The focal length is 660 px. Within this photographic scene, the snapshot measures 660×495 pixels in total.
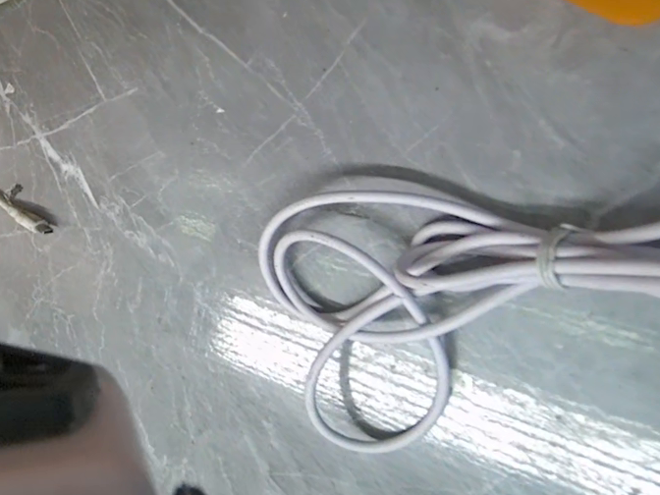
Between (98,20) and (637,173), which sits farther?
(98,20)

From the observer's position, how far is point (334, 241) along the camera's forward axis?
0.272 metres

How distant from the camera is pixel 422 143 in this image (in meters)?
0.266

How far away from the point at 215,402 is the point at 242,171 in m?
0.103

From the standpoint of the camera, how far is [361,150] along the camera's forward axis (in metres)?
0.274

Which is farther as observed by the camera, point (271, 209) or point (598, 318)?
point (271, 209)

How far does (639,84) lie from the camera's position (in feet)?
0.792

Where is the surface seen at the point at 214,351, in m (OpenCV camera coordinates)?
(-0.053, 0.045, 0.317)

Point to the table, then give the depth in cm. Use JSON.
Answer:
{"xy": [264, 30], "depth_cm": 27.6}

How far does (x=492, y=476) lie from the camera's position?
0.932 ft

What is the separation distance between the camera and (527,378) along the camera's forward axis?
0.273 meters

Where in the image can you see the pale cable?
[552, 254]

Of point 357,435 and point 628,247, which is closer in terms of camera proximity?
point 628,247

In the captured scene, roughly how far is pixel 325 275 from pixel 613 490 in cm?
10.5

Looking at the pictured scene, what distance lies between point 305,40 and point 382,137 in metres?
0.045

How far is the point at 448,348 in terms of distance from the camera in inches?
11.03

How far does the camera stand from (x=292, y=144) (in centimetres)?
28.3

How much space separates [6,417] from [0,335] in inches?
13.38

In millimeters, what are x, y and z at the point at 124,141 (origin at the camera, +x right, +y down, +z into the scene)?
(-97, -47, 313)
